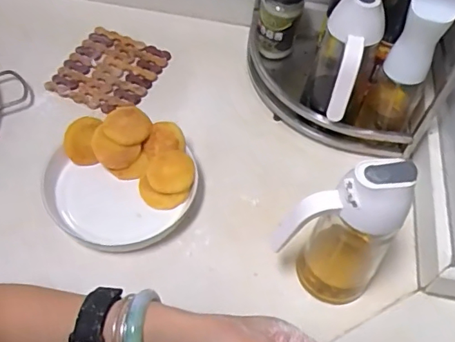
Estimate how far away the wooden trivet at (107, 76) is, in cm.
76.4
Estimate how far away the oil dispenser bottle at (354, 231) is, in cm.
50.9
